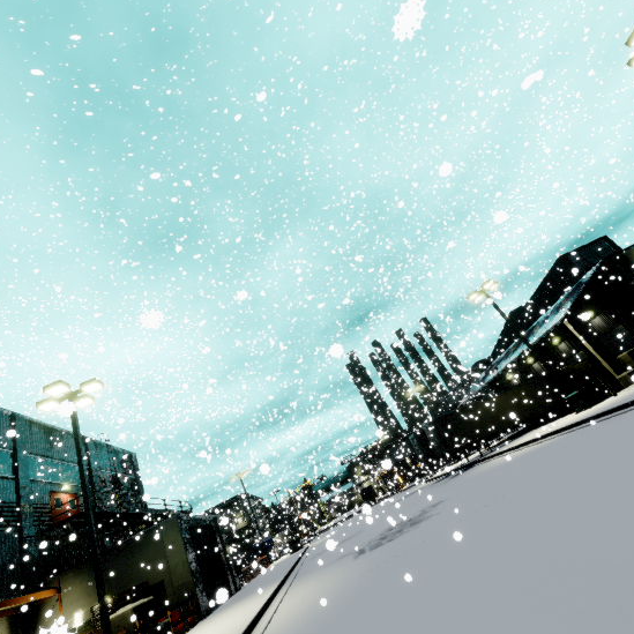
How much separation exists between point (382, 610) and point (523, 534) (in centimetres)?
266

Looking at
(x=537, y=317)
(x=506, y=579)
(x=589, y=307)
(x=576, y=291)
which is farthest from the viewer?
(x=537, y=317)

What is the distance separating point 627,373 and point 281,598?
2362cm

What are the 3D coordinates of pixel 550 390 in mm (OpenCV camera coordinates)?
(19614, 6285, 32283)

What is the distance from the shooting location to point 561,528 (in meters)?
5.67

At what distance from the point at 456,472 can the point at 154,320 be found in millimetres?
36542

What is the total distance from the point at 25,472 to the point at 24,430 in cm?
284

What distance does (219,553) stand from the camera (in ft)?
80.8

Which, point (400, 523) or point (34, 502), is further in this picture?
point (34, 502)

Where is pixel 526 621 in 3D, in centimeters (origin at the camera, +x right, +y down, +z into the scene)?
(197, 290, 360)

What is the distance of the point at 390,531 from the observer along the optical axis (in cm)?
1607

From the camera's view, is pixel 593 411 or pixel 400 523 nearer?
pixel 400 523

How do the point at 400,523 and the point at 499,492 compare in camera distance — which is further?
the point at 400,523

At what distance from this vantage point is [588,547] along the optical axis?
178 inches

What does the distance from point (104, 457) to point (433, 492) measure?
1067 inches

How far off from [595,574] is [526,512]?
14.1 ft

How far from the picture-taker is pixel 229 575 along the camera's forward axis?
80.7 ft

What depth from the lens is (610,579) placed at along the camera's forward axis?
3.61 meters

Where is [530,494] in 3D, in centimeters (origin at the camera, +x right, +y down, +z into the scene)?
(506, 425, 906)

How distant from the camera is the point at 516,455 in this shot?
2046cm

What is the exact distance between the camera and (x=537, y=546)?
542 centimetres

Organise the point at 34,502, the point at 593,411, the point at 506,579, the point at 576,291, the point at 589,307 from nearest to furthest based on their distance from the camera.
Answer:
1. the point at 506,579
2. the point at 593,411
3. the point at 34,502
4. the point at 576,291
5. the point at 589,307

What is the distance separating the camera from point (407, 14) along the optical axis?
1413 millimetres
